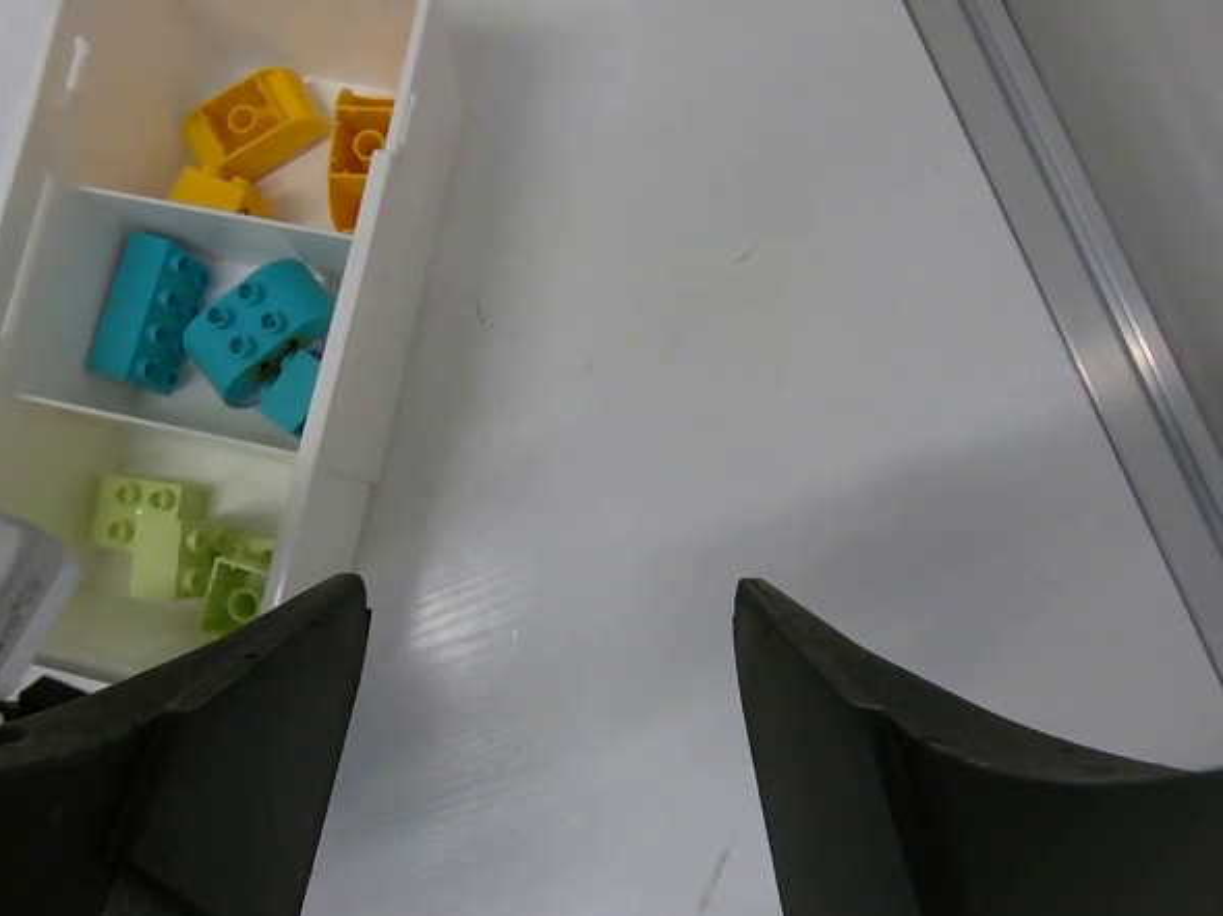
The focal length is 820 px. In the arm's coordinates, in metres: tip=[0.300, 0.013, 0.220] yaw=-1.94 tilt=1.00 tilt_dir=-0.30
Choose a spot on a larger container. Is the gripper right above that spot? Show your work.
Larger container: pixel (27, 430)
Going straight down, the gripper lands at: (617, 593)
Error right in the picture ≈ -0.228 m
Error up in the picture ≈ 0.062 m
Picture right, in the arm's axes = (cos(yaw), sin(yaw)) = (cos(-1.94), sin(-1.94)) = (-0.361, -0.933)
Picture up, in the arm's axes = (-sin(yaw), cos(yaw)) = (0.933, -0.361)
Move = error right × picture right + error up × picture up = -0.228 × (-0.361, -0.933) + 0.062 × (0.933, -0.361) = (0.140, 0.190) m
Target = tip + move = (0.300, 0.013) + (0.140, 0.190) = (0.440, 0.203) m
Distance to move = √(0.140² + 0.190²) = 0.236 m
Lined up (within 0.02 m)? 0.236 ≥ 0.02, so no
